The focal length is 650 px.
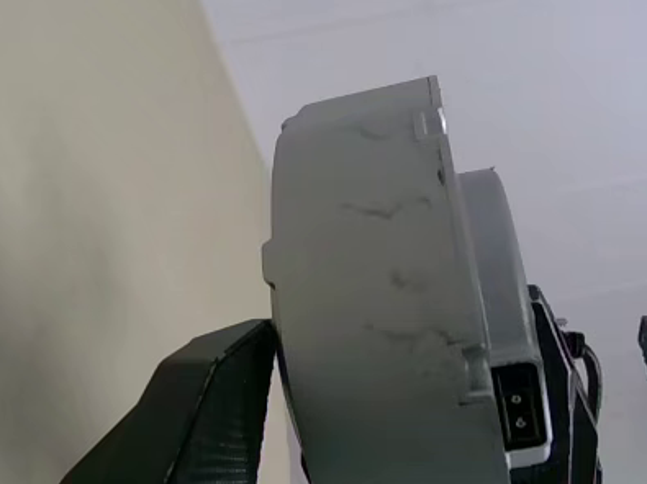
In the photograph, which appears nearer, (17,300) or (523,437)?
(523,437)

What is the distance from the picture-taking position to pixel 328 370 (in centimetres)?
8.8

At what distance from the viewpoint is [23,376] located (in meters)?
0.217

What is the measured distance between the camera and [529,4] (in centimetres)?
62.9

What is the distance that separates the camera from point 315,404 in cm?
8.9

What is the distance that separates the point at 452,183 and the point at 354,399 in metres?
0.033

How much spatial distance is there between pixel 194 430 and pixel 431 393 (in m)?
0.031

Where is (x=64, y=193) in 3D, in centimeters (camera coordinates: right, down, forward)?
(-10.4, -1.9, 27.7)

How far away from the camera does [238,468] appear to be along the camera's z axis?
8.3 cm

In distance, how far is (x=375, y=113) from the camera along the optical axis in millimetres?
102

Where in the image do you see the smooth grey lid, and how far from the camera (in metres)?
(379, 394), 0.086 metres

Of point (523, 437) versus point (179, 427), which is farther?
point (523, 437)

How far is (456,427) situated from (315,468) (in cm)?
2.1

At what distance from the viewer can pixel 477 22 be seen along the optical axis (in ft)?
2.096

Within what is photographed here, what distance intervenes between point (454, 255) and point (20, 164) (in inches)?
8.20

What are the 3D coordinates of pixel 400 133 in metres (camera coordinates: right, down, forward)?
(0.012, -0.016, 0.098)

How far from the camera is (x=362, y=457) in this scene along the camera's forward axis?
89mm

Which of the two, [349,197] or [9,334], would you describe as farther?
[9,334]

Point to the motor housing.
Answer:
[493, 329]
